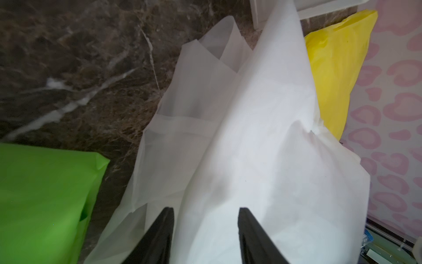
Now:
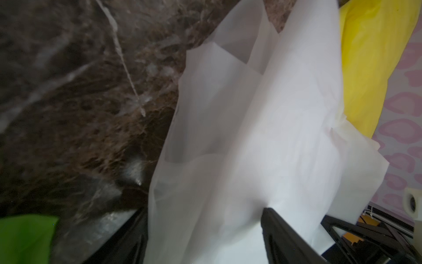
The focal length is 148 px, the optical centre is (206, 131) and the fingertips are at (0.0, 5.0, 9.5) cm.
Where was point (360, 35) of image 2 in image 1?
[316, 59]
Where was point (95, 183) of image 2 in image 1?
[128, 145]
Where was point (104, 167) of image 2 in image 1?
[134, 134]
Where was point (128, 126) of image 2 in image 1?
[151, 109]
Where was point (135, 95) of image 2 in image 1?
[158, 89]
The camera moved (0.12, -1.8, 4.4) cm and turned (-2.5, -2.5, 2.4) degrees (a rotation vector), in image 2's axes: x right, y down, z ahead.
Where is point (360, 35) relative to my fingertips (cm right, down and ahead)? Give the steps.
Same point in image 1: (316, 59)
Lens distortion: small
Without the rotation = (316, 59) rotated by (2.5, 2.5, -2.4) degrees = (326, 43)
Shift in x = 326 − 360 = -34 px
Pixels from centre = 326 − 206 = 120 px
Depth = (focal length × move right − pixels from centre × move ahead) ÷ shift = (148 × 0.12 − 120 × 4.4) ÷ (-34) = (17.76 − 528) ÷ (-34) = -510.24 ÷ (-34) = 15.0 cm
Right of the camera ≈ 15.7 cm
Down from the camera ≈ -9.1 cm
Offset = (right, down, depth) − fingertips = (15.7, -9.1, 15.0) − (0.0, 5.0, 9.5) = (15.7, -14.1, 5.5) cm
If I closed now, would that point be between the fingertips? no
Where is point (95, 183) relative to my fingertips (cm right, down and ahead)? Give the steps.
Same point in image 1: (128, 145)
Lens distortion: small
Without the rotation = (128, 145) rotated by (2.5, 2.5, -2.4) degrees = (137, 141)
Shift in x = 137 − 95 = 42 px
Pixels from centre = 137 − 206 = -69 px
Depth = (focal length × move right − pixels from centre × move ahead) ÷ shift = (148 × 0.12 − (-69) × 4.4) ÷ 42 = (17.76 − (-303.6)) ÷ 42 = 321.36 ÷ 42 = 7.7 cm
Right of the camera ≈ -5.8 cm
Down from the camera ≈ 2.5 cm
Offset = (right, down, depth) − fingertips = (-5.8, 2.5, 7.7) − (0.0, 5.0, 9.5) = (-5.8, -2.5, -1.8) cm
If I closed now, would that point be between the fingertips? no
